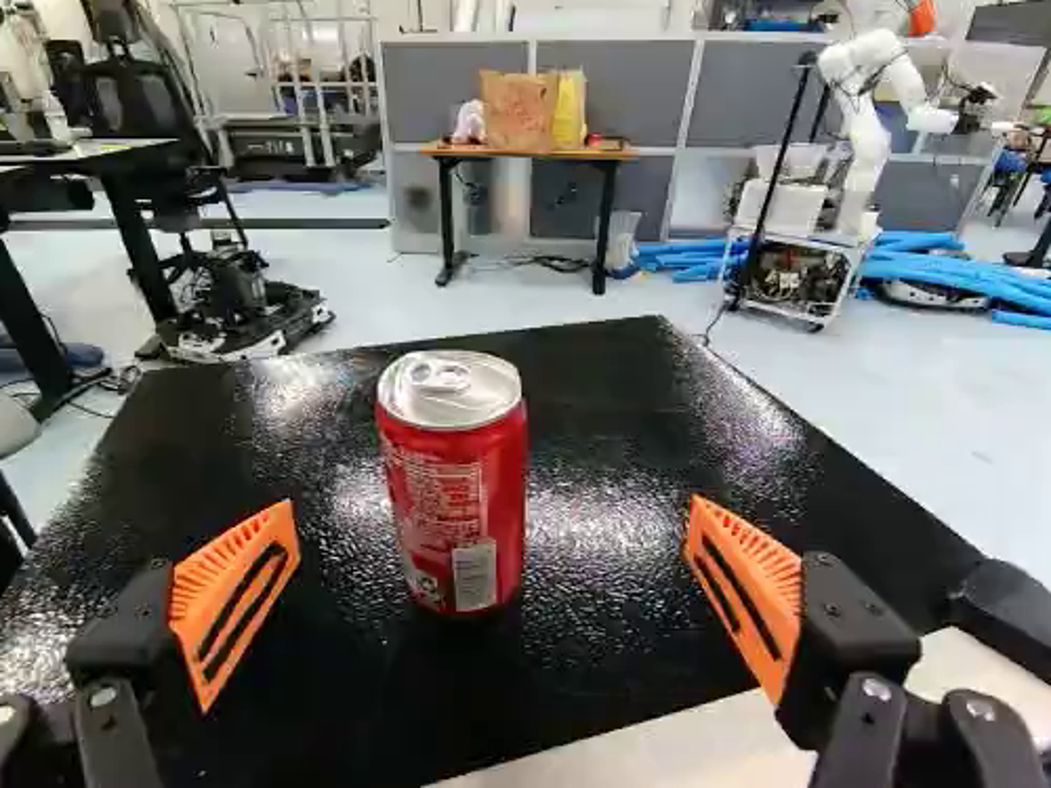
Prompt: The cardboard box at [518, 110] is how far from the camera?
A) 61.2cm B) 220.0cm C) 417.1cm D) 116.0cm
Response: B)

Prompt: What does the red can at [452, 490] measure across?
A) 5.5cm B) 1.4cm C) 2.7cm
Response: A)

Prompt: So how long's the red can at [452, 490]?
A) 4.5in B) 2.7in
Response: A)

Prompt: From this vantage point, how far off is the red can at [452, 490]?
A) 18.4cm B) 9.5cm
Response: A)

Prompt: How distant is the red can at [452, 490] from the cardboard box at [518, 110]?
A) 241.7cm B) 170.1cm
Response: A)

